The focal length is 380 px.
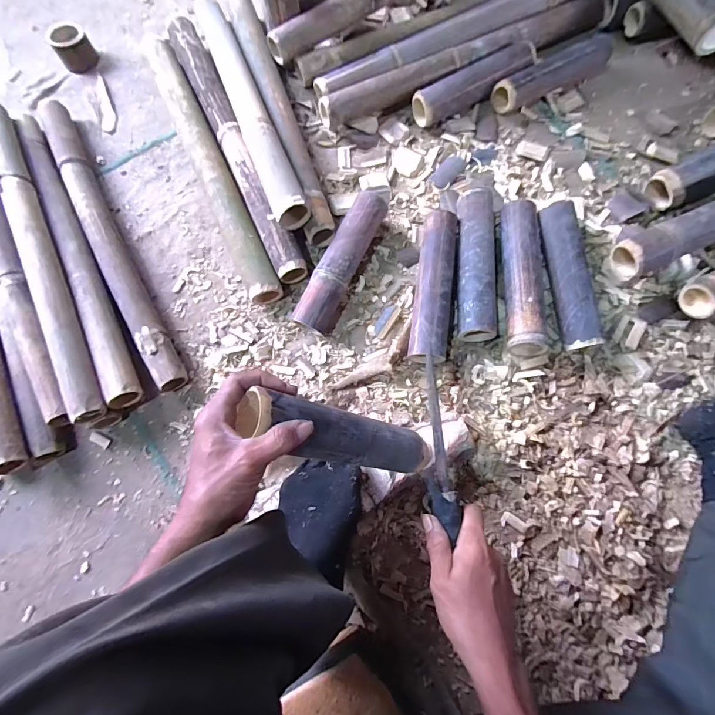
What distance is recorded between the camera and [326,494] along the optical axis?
49.2 cm

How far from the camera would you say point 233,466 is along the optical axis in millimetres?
323

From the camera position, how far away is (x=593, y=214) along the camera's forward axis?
695 mm

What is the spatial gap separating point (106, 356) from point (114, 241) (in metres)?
0.225

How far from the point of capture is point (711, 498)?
0.523 meters

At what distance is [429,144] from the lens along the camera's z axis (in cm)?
74.8

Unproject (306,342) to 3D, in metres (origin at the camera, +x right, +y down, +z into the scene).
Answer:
(-0.088, -0.026, 0.642)

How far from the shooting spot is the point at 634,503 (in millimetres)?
554

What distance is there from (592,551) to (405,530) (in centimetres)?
26.6

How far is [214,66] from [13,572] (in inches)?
37.12

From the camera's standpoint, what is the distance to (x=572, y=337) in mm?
586

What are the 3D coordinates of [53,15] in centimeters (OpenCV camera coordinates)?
(-71.0, -79.9, 88.0)

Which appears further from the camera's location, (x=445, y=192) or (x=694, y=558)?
(x=445, y=192)

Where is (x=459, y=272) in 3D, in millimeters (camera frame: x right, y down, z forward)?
(170, -142, 627)

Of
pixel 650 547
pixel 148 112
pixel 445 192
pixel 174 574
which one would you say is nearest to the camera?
pixel 174 574

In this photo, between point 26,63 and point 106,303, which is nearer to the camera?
point 106,303

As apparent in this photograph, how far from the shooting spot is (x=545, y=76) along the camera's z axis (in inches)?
28.36

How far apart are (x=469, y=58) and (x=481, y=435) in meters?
0.734

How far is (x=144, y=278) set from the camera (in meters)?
0.669

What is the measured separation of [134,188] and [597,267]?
2.889ft

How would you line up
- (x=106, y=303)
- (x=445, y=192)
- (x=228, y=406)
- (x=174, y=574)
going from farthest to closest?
(x=445, y=192), (x=106, y=303), (x=228, y=406), (x=174, y=574)

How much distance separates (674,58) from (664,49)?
0.029 metres

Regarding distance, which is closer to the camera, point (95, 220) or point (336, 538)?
point (336, 538)
